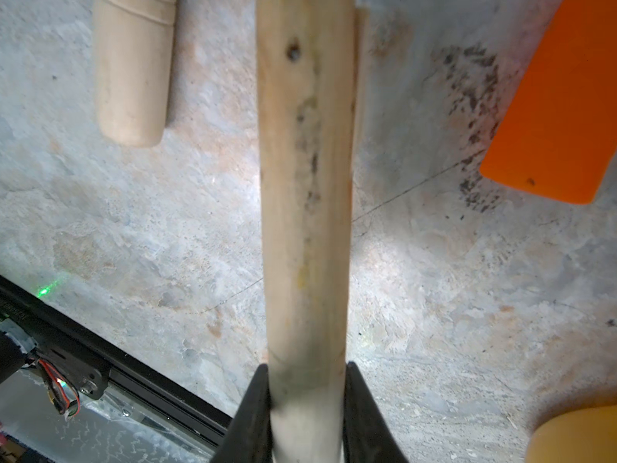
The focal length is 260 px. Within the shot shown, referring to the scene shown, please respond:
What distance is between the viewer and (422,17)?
8.1 cm

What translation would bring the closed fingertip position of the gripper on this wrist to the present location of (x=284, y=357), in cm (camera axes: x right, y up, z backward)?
(-0.5, 2.0, 2.9)

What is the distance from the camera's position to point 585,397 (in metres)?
0.133

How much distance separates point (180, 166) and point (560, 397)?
0.222 m

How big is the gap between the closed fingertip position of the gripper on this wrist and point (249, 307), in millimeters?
76

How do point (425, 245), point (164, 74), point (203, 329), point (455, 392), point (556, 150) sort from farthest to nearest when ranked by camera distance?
point (203, 329) > point (455, 392) > point (425, 245) > point (164, 74) > point (556, 150)

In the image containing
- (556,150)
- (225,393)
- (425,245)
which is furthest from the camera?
(225,393)

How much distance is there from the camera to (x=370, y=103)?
9.5cm

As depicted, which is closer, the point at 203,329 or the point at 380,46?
the point at 380,46

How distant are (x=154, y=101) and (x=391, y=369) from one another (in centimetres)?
17.5

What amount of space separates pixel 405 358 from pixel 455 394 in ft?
0.123

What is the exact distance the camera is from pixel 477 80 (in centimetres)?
8.5

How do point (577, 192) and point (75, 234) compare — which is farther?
point (75, 234)

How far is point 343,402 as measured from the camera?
73 millimetres

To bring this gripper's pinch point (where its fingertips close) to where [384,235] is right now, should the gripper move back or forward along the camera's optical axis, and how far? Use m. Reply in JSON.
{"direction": "forward", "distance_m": 0.022}

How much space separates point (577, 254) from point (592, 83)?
0.067 meters

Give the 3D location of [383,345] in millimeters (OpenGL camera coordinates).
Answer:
(43, -60, -150)

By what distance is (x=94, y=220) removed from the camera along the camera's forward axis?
16.0 cm

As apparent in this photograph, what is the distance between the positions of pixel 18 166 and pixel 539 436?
12.73 inches

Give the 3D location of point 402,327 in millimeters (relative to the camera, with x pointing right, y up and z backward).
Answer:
(50, -48, -141)

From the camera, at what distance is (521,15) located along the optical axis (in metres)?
0.075

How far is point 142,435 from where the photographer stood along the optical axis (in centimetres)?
30.5

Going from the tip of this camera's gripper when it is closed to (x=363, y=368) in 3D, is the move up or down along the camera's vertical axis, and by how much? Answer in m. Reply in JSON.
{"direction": "down", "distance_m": 0.030}

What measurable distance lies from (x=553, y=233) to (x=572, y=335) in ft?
0.174

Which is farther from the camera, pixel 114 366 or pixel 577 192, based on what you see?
pixel 114 366

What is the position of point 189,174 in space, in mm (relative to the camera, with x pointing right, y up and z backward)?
(-59, 26, -128)

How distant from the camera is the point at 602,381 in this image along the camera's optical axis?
126 mm
